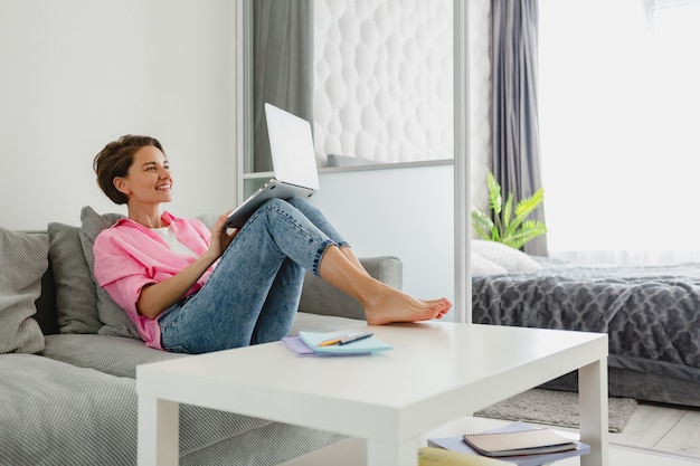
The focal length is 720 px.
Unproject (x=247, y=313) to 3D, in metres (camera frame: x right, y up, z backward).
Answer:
(-0.28, -0.22, -1.96)

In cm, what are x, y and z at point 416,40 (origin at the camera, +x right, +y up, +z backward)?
(28, 82, -308)

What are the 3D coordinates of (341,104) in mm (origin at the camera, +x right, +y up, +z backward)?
(-38, 582, -3271)

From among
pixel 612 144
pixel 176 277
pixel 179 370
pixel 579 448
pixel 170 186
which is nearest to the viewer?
pixel 179 370

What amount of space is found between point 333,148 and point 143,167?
1.14 m

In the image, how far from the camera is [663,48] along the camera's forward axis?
5.29 m

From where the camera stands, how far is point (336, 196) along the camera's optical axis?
3312 millimetres

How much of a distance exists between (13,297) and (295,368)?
1.14 metres

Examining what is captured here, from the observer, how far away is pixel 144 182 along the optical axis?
2.35 m

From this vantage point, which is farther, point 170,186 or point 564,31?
point 564,31

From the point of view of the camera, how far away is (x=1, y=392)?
1.42 m

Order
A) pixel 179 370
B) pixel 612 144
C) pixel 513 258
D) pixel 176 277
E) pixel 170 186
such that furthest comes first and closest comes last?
pixel 612 144
pixel 513 258
pixel 170 186
pixel 176 277
pixel 179 370

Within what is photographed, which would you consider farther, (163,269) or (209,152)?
(209,152)

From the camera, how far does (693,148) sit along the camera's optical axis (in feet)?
16.8

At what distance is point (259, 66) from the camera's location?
359 cm

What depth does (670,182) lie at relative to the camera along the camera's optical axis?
5199 mm

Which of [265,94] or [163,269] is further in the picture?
[265,94]

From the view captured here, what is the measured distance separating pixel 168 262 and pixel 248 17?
72.7 inches

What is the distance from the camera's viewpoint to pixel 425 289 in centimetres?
304

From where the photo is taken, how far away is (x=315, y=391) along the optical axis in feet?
3.23

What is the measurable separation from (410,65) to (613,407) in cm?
165

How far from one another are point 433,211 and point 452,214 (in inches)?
3.4

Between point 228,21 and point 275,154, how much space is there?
75.3 inches
